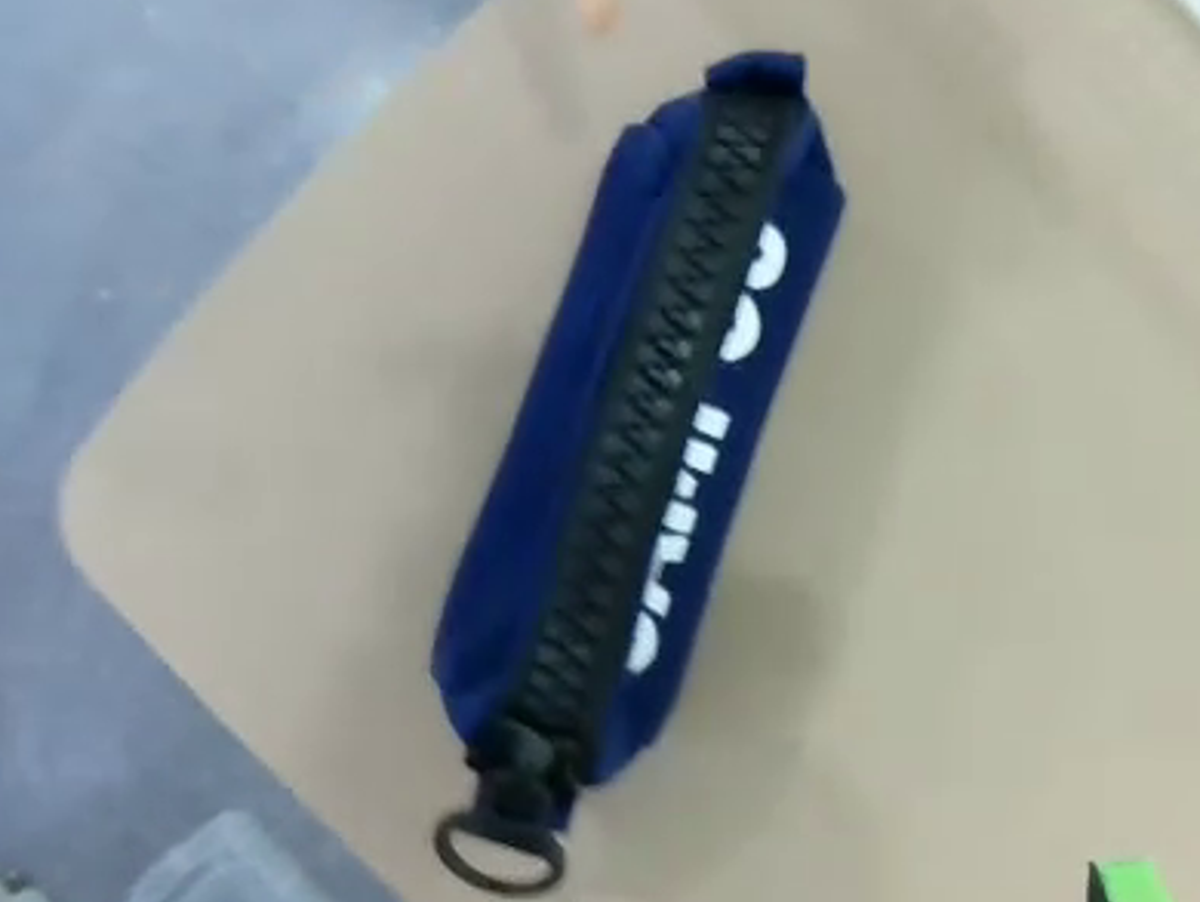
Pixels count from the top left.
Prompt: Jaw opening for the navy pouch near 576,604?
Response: ~74 millimetres

